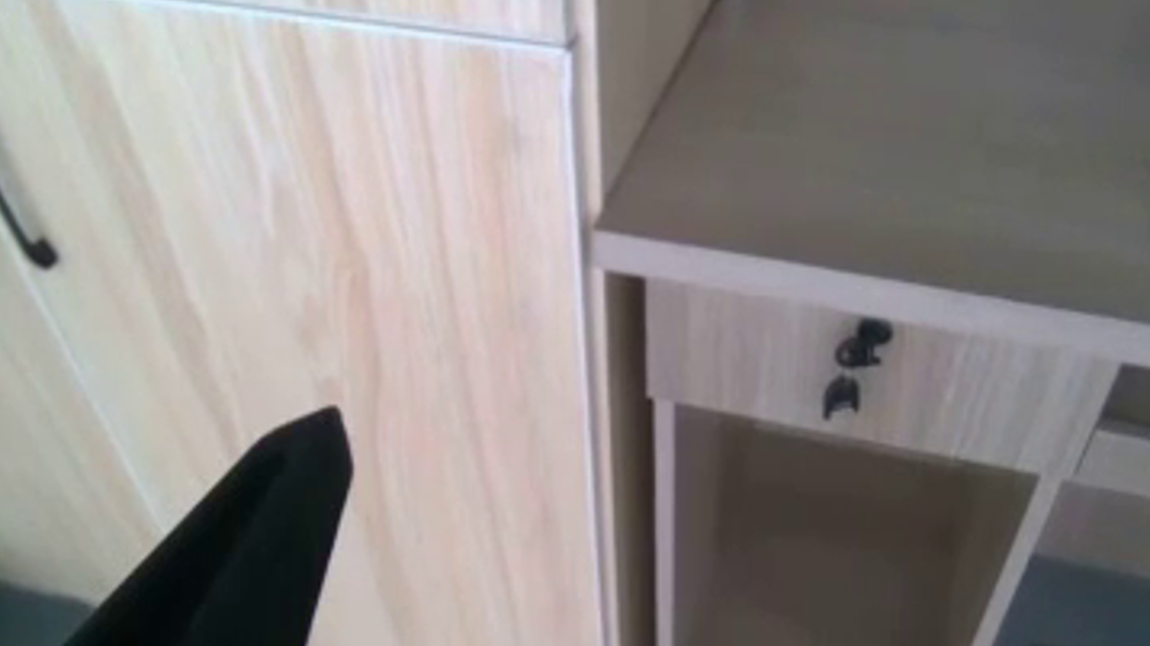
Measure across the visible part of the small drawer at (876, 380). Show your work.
Real size ~ 28.9 cm
Opposite edges: (650, 341), (1093, 419)
Size in pixels = sqrt((1093 - 650)**2 + (419 - 341)**2) = 450 px
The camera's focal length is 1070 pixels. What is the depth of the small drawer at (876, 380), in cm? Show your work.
Distance = focal length * real size / size in pixels = 1070 * 28.9 / 450 = 68.7 cm
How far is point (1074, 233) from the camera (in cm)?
65.1
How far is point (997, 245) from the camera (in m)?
0.642
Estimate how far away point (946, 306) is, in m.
0.619
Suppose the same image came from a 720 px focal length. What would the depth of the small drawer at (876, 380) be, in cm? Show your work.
Distance = focal length * real size / size in pixels = 720 * 28.9 / 450 = 46.2 cm
